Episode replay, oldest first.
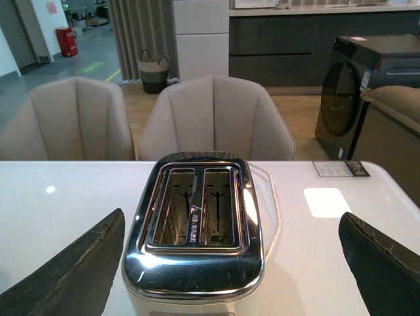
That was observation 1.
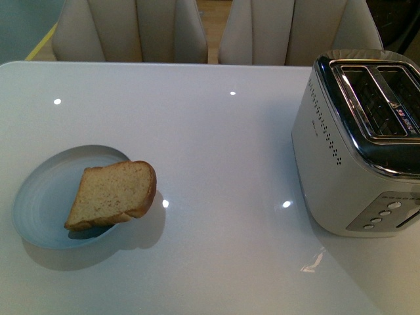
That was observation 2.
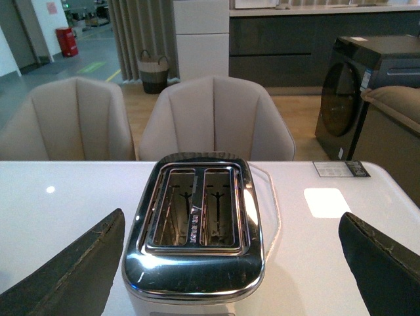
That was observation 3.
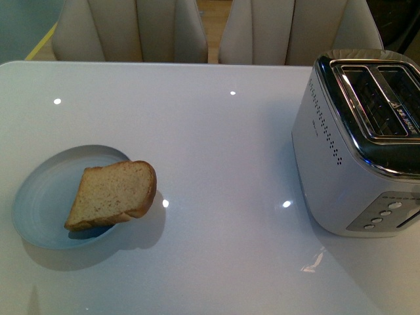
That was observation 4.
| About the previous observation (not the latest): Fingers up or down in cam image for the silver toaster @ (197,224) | down |
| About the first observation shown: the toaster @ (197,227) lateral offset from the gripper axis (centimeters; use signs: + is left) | 2 |
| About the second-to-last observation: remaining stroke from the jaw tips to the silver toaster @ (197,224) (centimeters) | 15 |
